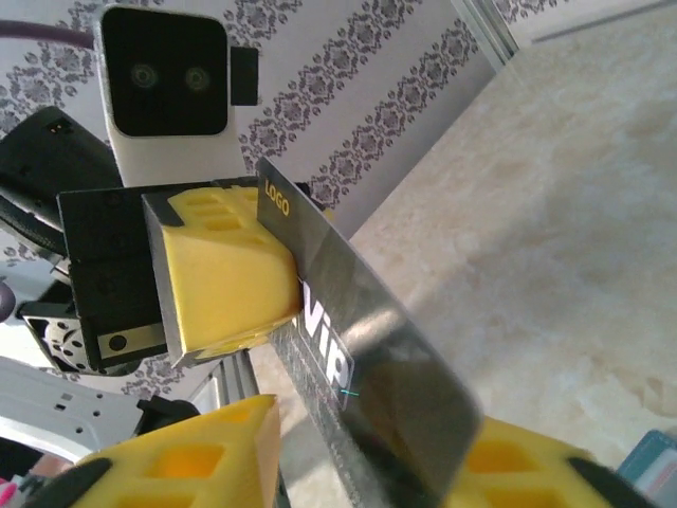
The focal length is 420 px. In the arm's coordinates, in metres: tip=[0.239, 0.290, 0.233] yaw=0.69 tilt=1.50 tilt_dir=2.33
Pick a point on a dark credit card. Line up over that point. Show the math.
Dark credit card: pixel (380, 361)
Going straight down, the gripper lands at: (341, 415)
Offset right in the image ≈ 0.023 m
Offset up in the image ≈ -0.010 m (measured parallel to the ground, though from here the point appears above the landing spot)
Image right, in the arm's axes = (cos(yaw), sin(yaw)) = (cos(0.69), sin(0.69)) = (0.771, 0.637)
Image up, in the arm's axes = (-sin(yaw), cos(yaw)) = (-0.637, 0.771)
Move = offset right × image right + offset up × image up = 0.023 × (0.771, 0.637) + (-0.010) × (-0.637, 0.771) = (0.024, 0.007) m
New position = tip + move = (0.239, 0.290) + (0.024, 0.007) = (0.263, 0.297) m
Distance to move = √(0.024² + 0.007²) = 0.025 m
Lined up to begin with (within 0.02 m)? 0.025 ≥ 0.02, so no
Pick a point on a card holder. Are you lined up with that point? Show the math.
Card holder: pixel (652, 467)
Going straight down, the gripper lands at: (341, 415)
Offset right in the image ≈ 0.036 m
Offset up in the image ≈ 0.070 m (measured parallel to the ground, though from here the point appears below the landing spot)
Image right, in the arm's axes = (cos(yaw), sin(yaw)) = (cos(0.69), sin(0.69)) = (0.771, 0.637)
Image up, in the arm's axes = (-sin(yaw), cos(yaw)) = (-0.637, 0.771)
Move = offset right × image right + offset up × image up = 0.036 × (0.771, 0.637) + 0.070 × (-0.637, 0.771) = (-0.017, 0.077) m
New position = tip + move = (0.239, 0.290) + (-0.017, 0.077) = (0.222, 0.367) m
Distance to move = √((-0.017)² + 0.077²) = 0.079 m
Lined up (within 0.02 m)? 0.079 ≥ 0.02, so no
